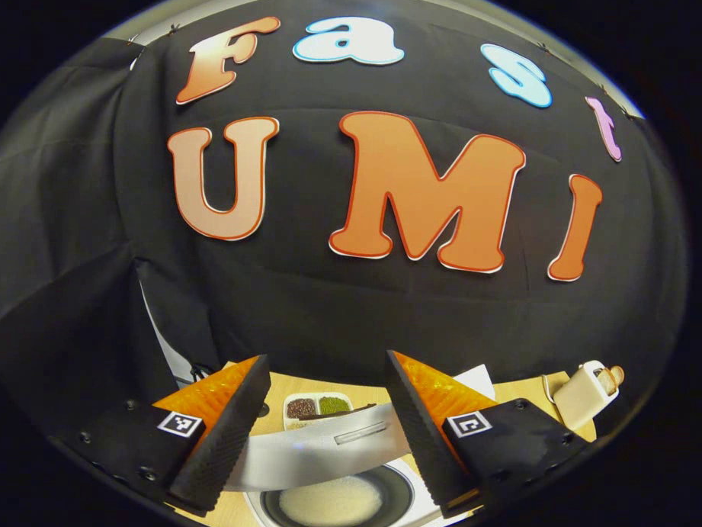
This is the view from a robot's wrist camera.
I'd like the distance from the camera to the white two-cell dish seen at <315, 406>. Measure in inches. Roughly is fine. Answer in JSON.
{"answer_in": 18}
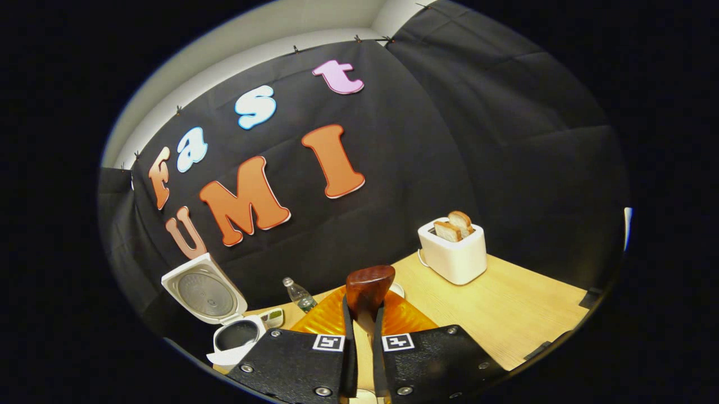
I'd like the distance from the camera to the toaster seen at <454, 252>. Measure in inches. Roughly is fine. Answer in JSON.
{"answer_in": 14}
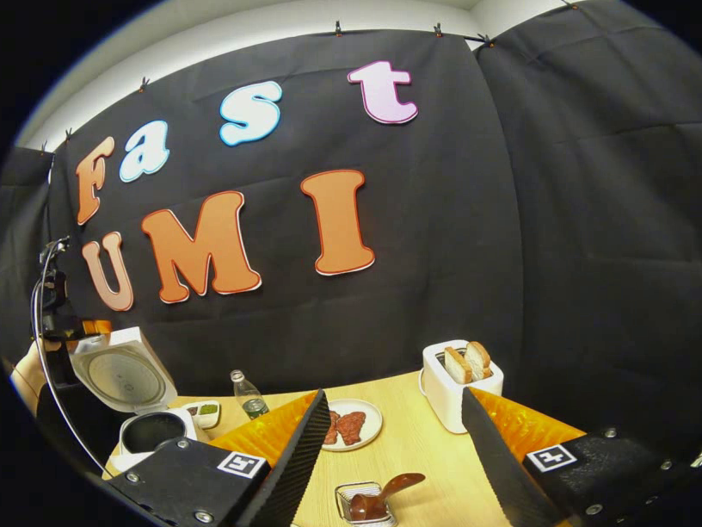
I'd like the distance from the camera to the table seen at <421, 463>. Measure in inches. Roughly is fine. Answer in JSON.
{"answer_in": 15}
